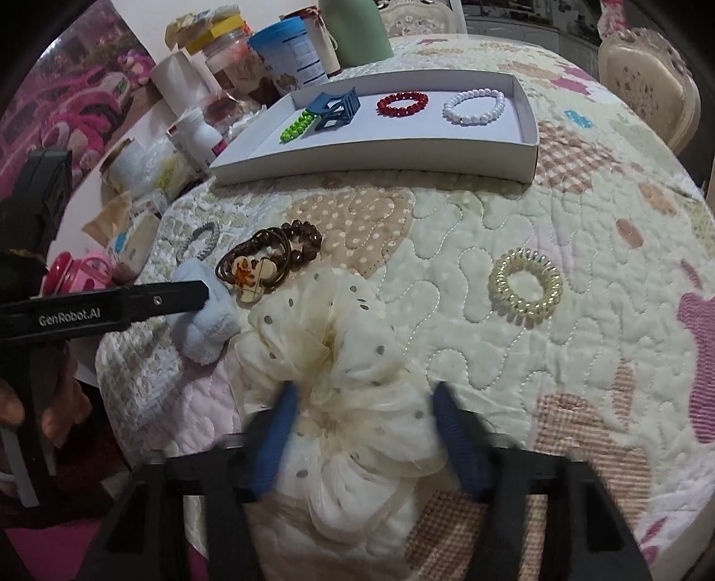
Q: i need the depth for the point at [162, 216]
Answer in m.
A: 0.285 m
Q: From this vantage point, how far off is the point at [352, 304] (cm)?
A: 12.7 cm
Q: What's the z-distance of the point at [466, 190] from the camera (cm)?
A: 17.2 cm
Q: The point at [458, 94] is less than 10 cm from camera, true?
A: no
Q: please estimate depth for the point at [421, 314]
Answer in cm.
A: 14.4 cm
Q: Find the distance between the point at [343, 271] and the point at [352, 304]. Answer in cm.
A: 3.0 cm
